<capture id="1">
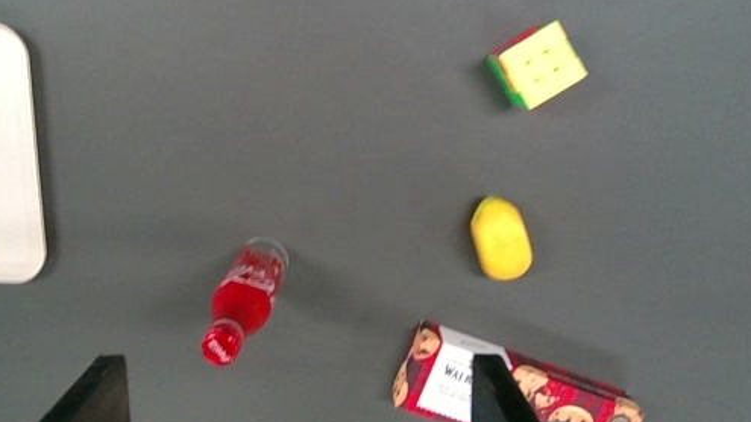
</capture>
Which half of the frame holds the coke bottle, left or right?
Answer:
left
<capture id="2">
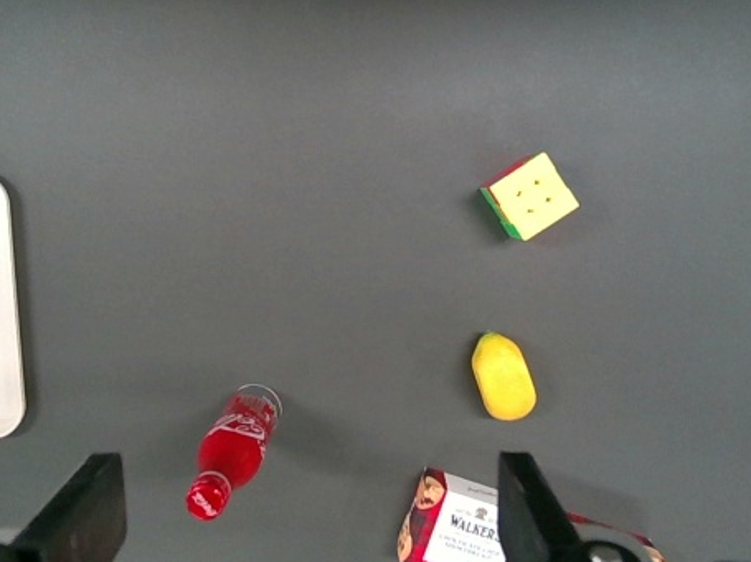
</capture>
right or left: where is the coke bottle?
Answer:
left
